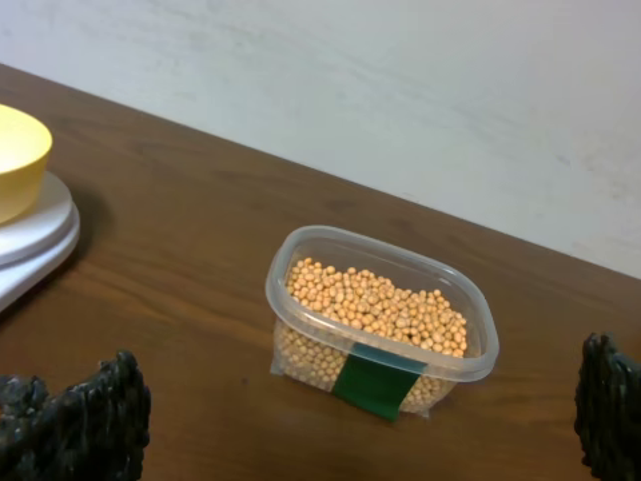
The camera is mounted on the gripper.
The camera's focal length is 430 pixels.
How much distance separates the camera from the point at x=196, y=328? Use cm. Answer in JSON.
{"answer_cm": 32.1}

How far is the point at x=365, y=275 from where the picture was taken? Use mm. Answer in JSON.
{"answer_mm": 338}

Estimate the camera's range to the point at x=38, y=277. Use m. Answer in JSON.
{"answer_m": 0.299}

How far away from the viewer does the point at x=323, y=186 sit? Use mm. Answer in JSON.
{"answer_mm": 579}

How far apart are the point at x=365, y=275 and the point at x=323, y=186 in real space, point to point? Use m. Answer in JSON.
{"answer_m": 0.263}

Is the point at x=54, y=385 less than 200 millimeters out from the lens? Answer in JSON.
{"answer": false}

